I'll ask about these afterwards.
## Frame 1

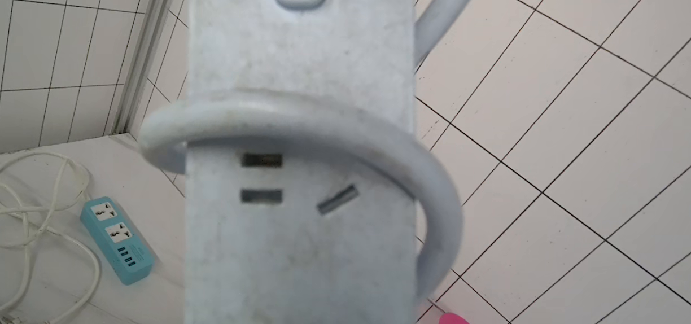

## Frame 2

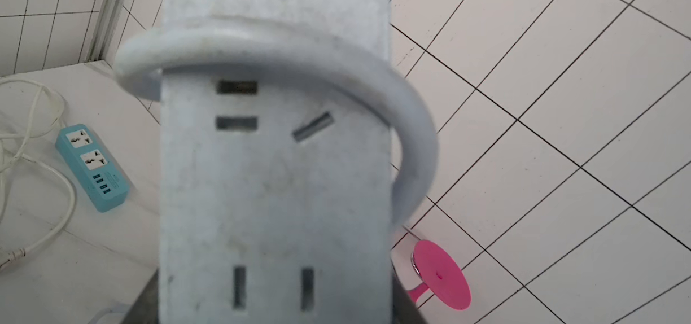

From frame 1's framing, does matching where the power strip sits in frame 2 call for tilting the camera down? yes
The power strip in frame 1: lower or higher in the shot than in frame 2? lower
